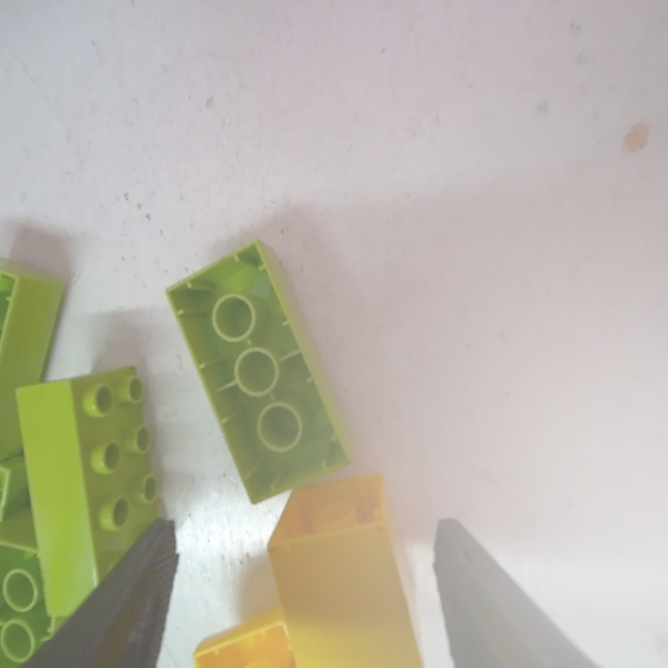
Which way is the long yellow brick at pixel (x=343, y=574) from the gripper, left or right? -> Right
